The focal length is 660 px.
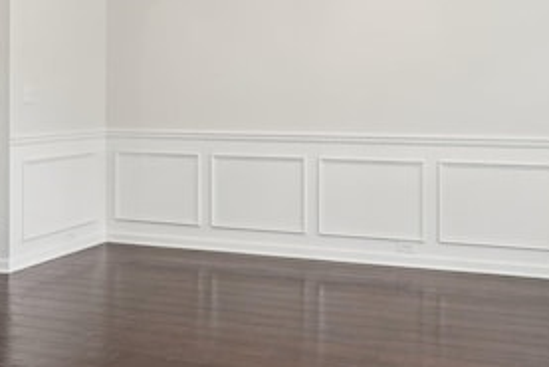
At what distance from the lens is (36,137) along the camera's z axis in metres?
5.21

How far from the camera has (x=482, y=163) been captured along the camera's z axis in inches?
177

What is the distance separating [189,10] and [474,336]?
3406 mm

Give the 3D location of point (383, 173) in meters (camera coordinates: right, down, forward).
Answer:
(0.81, -0.08, 4.84)

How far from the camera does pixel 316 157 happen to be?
199 inches

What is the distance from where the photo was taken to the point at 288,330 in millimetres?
3686

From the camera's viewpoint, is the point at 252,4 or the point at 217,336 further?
the point at 252,4

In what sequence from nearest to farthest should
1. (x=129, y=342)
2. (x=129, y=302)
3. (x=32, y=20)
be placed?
1. (x=129, y=342)
2. (x=129, y=302)
3. (x=32, y=20)

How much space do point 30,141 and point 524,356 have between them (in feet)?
12.3

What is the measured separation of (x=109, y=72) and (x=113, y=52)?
0.17 m

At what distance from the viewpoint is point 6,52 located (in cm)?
493

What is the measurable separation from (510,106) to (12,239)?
11.9 ft

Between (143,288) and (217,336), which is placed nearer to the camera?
(217,336)

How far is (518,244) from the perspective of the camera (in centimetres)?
446

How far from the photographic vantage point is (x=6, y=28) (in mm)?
4917

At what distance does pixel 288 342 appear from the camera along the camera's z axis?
3.52m

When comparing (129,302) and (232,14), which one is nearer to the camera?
(129,302)

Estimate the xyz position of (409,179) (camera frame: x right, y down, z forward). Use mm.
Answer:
(989, -31, 4753)

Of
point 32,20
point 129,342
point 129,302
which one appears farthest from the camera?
point 32,20

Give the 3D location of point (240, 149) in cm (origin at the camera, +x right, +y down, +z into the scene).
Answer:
(-25, -28, 534)

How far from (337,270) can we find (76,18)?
2.91 meters

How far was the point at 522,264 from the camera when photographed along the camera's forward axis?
4.46 m

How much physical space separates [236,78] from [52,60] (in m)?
1.40
